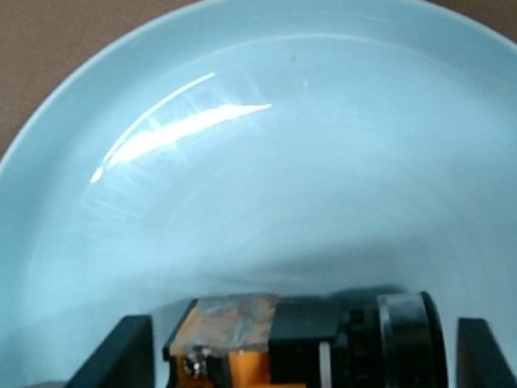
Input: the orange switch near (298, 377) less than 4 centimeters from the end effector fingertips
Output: yes
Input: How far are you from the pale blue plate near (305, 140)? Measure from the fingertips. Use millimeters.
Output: 60 millimeters
